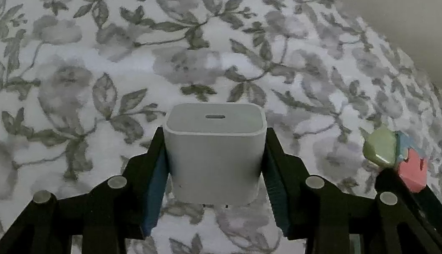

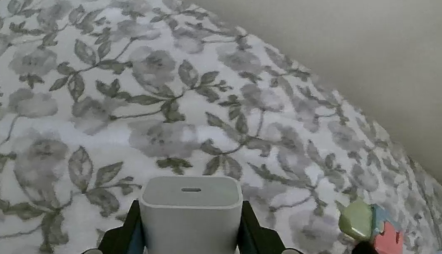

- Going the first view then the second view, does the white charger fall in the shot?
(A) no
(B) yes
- (B) yes
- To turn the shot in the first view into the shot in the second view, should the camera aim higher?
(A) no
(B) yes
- (B) yes
